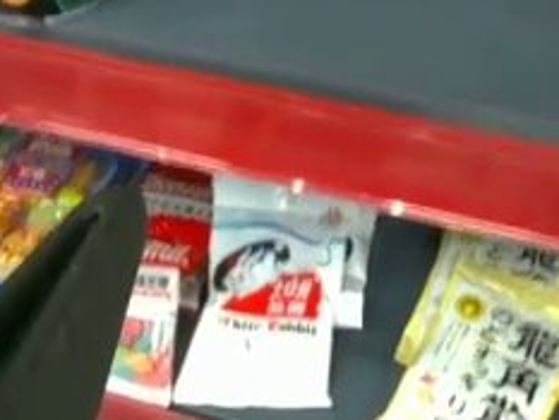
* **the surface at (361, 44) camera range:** 327 mm
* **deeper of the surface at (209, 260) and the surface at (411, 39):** The surface at (209, 260)
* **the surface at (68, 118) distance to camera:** 362 mm
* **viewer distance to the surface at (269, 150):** 326 mm
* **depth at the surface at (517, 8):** 331 mm
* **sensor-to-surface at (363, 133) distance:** 305 mm
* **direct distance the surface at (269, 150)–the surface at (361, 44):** 58 mm
